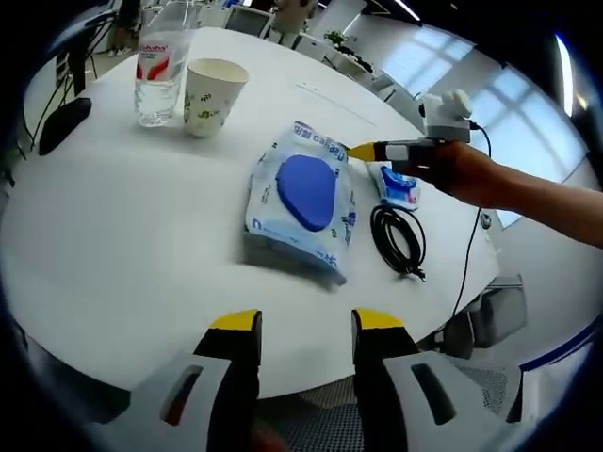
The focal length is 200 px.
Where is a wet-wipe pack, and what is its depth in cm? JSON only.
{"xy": [300, 207], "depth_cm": 19.2}
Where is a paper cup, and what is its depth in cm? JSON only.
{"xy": [217, 82], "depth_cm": 13.0}
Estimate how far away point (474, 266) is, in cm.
50.0
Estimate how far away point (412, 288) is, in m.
0.25
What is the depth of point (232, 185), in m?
0.18
